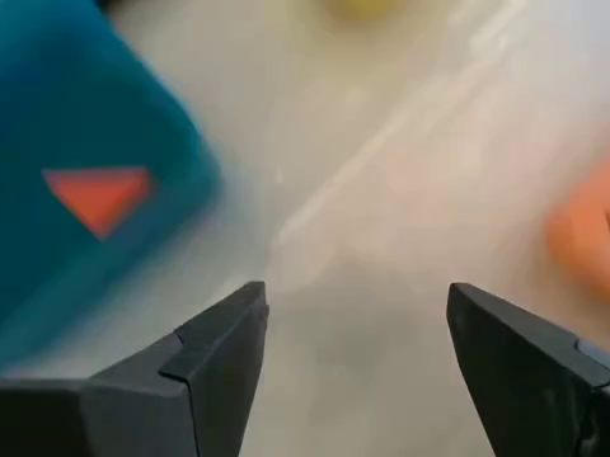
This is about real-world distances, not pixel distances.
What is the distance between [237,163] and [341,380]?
0.133m

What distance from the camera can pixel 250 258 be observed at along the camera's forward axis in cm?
22.9

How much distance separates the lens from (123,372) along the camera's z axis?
6.3 centimetres

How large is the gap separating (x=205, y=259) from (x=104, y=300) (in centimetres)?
6.2

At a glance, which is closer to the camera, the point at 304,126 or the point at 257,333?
the point at 257,333

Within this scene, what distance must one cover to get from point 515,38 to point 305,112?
0.125m

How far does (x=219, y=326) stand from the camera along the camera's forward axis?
79mm

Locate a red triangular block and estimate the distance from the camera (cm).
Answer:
[99, 199], 22.5 cm

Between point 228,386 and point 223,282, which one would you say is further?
point 223,282

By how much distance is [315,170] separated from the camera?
0.759 ft

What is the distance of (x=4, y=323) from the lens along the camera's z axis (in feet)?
0.769

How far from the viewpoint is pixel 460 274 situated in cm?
21.7

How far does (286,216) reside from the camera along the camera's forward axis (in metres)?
0.230

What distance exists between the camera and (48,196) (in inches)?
9.49

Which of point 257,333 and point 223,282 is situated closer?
point 257,333

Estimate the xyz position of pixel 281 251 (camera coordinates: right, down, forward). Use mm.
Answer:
(-13, 13, 228)

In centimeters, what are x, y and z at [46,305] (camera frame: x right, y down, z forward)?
(-12.1, 3.6, 19.2)

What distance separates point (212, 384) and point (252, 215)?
0.167 metres
